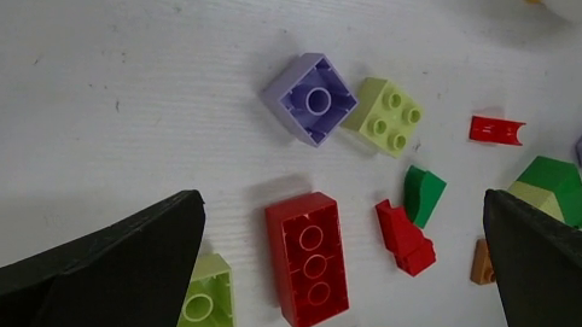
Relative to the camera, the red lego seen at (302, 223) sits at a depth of 0.232 m.
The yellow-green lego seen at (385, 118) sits 0.247 m from the camera.
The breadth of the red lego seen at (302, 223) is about 0.036 m.
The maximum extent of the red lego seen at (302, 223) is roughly 0.067 m.
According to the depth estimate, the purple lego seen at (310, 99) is 0.229 m from the camera.
